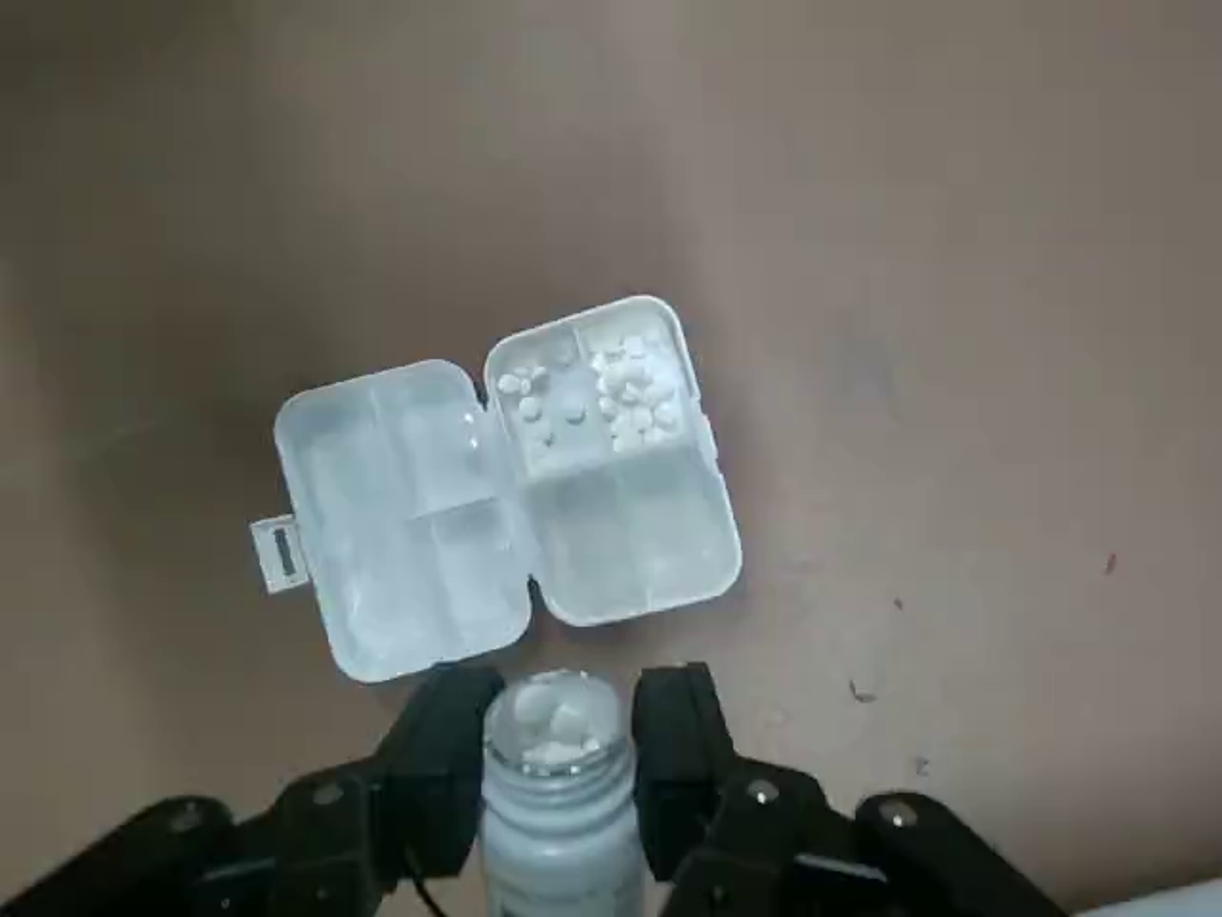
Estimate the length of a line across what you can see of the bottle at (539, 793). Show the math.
Real size ≈ 2.3 cm
Edges: (484, 793), (631, 793)
Size in pixels = 631 − 484 = 147 px
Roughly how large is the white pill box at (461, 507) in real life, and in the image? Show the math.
Real size ≈ 16.3 cm
Edges: (260, 565), (712, 435)
Size in pixels = √((712 − 260)² + (565 − 435)²) = 470 px
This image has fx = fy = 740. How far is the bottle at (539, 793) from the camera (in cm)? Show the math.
Depth = focal length × real size ÷ size in pixels = 740 × 2.3 ÷ 147 = 11.6 cm
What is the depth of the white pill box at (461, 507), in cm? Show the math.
Depth = focal length × real size ÷ size in pixels = 740 × 16.3 ÷ 470 = 25.7 cm
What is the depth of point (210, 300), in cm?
29.2
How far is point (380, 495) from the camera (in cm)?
27.3
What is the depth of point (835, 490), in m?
0.276
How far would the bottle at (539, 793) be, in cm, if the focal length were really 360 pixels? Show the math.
Depth = focal length × real size ÷ size in pixels = 360 × 2.3 ÷ 147 = 5.6 cm
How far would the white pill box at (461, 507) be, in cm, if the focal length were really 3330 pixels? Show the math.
Depth = focal length × real size ÷ size in pixels = 3330 × 16.3 ÷ 470 = 115.5 cm
